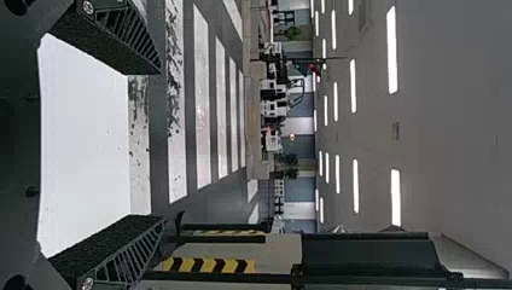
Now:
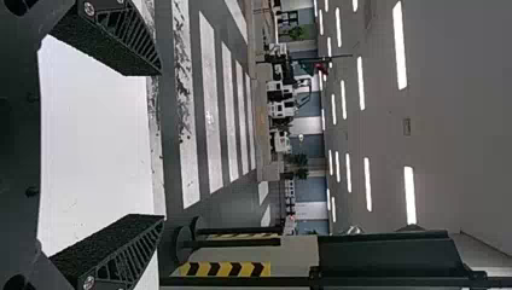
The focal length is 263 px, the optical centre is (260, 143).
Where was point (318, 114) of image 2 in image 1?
[310, 115]
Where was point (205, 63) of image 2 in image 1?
[198, 58]
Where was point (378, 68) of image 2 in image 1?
[370, 71]
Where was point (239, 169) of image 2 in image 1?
[229, 166]
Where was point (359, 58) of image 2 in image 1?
[352, 61]
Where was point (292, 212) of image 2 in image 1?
[281, 211]
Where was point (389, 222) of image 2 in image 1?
[375, 224]
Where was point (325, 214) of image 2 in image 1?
[313, 214]
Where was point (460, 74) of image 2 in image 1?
[448, 80]
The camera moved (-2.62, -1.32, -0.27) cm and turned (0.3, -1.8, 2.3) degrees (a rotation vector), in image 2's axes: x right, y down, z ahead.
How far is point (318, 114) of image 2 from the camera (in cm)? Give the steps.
In image 1: (310, 115)
Lens distortion: small
Without the rotation = (310, 115) rotated by (-0.3, 1.8, -2.3) degrees = (317, 114)
Parallax in x = 317 - 318 = -1 px, too small to triangulate
Estimated depth ≈ 1281.0 cm
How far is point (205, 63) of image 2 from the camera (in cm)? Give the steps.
In image 1: (198, 58)
Lens distortion: small
Without the rotation = (198, 58) rotated by (-0.3, 1.8, -2.3) degrees = (203, 62)
Parallax in x = 203 - 205 = -2 px, too small to triangulate
Estimated depth ≈ 328.6 cm
